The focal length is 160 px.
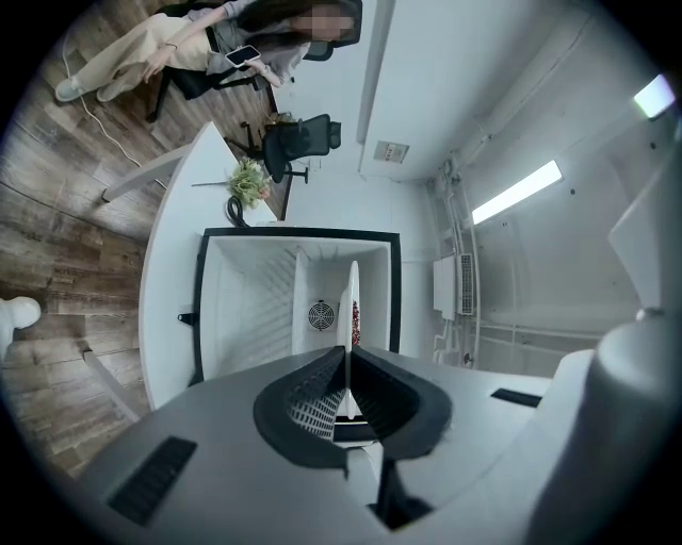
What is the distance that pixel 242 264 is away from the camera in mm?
419

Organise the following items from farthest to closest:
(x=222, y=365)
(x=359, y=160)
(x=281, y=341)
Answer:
1. (x=359, y=160)
2. (x=281, y=341)
3. (x=222, y=365)

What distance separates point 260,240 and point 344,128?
8.544 feet

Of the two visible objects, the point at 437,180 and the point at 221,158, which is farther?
the point at 437,180

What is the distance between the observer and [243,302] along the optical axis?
1.434ft

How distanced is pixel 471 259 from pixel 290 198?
3119mm

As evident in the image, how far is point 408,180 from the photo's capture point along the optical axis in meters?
2.960

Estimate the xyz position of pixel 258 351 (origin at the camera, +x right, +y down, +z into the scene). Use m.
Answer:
(-0.261, 0.255, 0.431)

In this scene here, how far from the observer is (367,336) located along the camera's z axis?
1.374ft

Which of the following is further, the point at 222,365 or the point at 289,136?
the point at 289,136

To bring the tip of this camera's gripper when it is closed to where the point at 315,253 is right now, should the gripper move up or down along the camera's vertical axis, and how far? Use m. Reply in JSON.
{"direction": "up", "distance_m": 0.094}

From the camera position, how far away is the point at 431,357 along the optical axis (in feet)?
8.191

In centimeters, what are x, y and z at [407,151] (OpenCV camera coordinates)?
(108.9, -199.4, 224.2)

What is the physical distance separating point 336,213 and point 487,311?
2.987 metres

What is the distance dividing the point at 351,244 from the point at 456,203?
296.4 cm

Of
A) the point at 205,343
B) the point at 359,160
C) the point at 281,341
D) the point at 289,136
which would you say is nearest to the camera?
the point at 205,343

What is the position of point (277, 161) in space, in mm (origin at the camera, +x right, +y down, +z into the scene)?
(-619, -1030, 1291)

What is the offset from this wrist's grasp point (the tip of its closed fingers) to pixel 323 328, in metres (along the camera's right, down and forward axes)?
(-0.068, 0.127, 0.361)

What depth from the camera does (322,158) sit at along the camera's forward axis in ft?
8.244

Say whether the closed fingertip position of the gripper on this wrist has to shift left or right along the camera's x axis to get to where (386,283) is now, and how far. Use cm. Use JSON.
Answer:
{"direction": "right", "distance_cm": 7.9}

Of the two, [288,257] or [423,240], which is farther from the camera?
[423,240]

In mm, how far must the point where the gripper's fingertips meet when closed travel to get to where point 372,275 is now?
302

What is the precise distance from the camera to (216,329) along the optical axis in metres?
0.312

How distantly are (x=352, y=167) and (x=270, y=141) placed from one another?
2009mm

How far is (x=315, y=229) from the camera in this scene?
0.313m

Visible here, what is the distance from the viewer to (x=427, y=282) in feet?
8.815

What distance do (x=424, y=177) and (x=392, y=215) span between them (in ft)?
3.745
